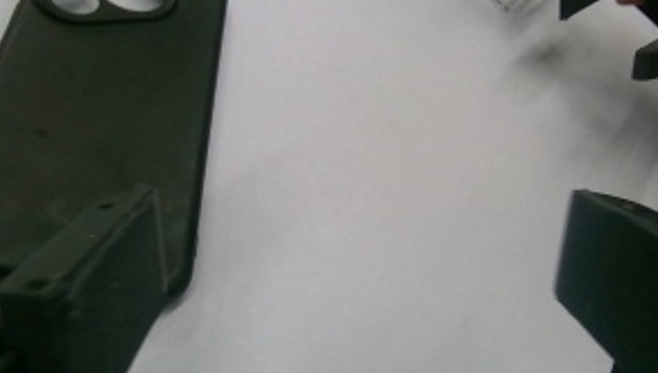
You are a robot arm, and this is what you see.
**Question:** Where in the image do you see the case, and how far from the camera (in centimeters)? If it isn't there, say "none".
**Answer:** x=73, y=116, 16.5 centimetres

